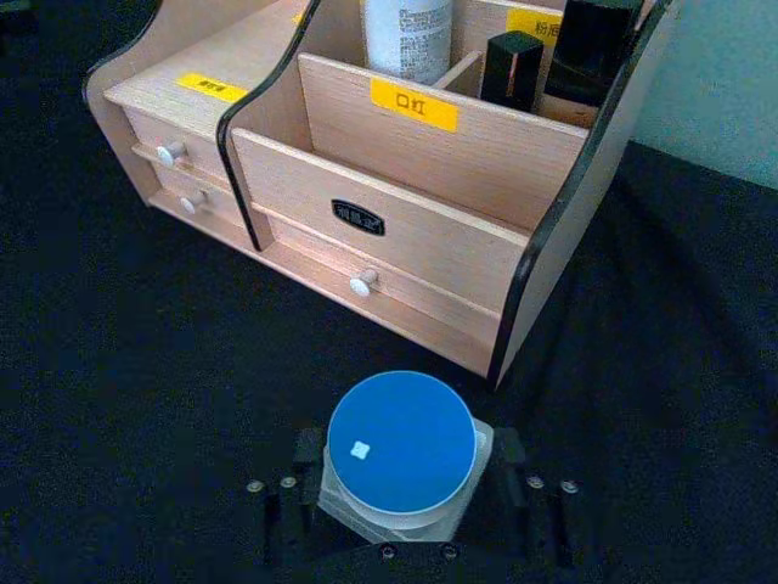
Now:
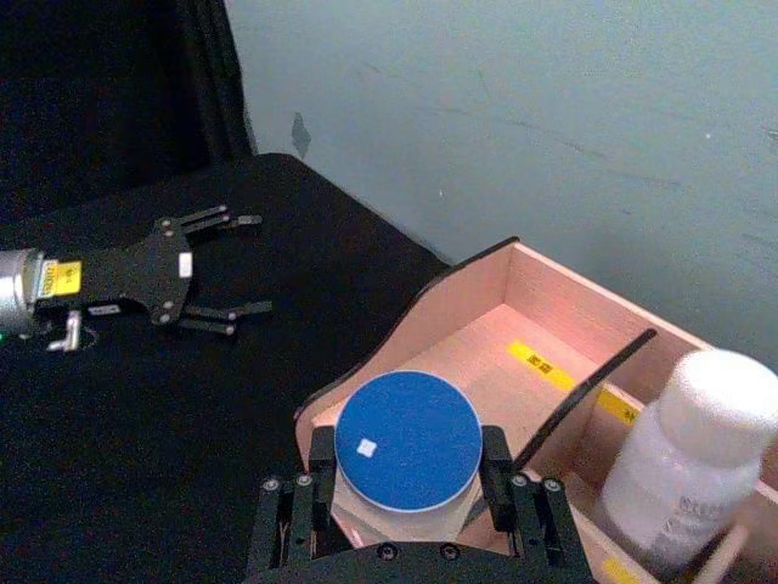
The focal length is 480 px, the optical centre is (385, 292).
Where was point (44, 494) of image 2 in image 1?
out of view
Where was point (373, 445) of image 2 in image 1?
moved
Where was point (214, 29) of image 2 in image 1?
out of view
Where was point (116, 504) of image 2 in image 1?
out of view
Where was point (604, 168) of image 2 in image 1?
out of view
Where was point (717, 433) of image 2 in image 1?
out of view
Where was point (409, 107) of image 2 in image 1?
out of view
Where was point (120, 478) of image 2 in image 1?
out of view
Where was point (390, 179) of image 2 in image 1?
out of view
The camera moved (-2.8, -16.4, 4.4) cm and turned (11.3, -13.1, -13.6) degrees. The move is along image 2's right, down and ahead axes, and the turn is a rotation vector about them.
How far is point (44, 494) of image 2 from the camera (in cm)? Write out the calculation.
Same point in image 1: out of view, so can't triangulate
Depth by eye ≈ 34.7 cm
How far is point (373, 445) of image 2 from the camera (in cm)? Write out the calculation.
Same point in image 1: it moved, so can't triangulate
Depth by eye ≈ 15.0 cm
